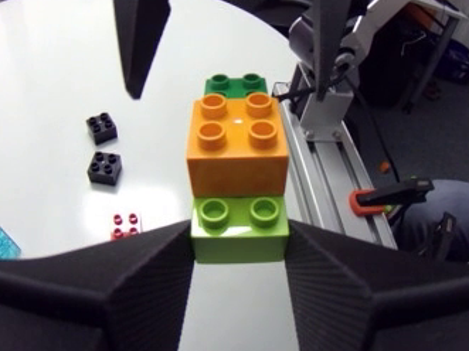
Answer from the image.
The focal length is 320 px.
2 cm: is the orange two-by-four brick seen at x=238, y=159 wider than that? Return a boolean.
True

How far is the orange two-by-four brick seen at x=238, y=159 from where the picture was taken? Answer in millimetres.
About 104 mm.

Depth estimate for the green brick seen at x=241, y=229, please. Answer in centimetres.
About 10.5 cm.

